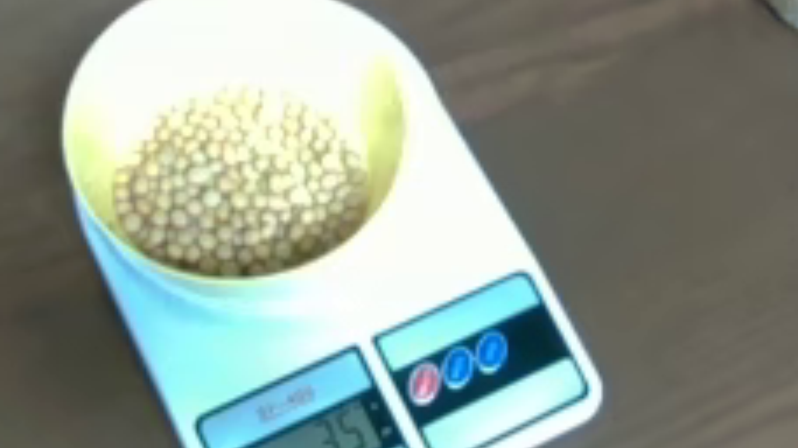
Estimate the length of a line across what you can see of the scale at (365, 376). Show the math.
Real size: about 15.0 cm
Opposite edges: (131, 328), (472, 157)
Size in the image = sqrt((472 - 131)^2 + (328 - 157)^2) = 381 px
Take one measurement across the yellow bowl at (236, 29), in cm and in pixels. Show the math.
Real size: about 11.7 cm
Opposite edges: (79, 71), (388, 195)
Size in the image = sqrt((388 - 79)^2 + (195 - 71)^2) = 333 px
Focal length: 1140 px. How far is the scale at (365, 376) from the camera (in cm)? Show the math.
Depth = focal length * real size / size in the image = 1140 * 15.0 / 381 = 44.9 cm
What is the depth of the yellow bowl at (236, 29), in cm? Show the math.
Depth = focal length * real size / size in the image = 1140 * 11.7 / 333 = 40.1 cm
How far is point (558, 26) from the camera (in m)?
0.508
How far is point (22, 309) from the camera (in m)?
0.447
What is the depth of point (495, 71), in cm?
49.7
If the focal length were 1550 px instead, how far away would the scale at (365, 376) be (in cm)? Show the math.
Depth = focal length * real size / size in the image = 1550 * 15.0 / 381 = 61.0 cm
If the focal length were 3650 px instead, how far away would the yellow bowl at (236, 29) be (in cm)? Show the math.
Depth = focal length * real size / size in the image = 3650 * 11.7 / 333 = 128.2 cm
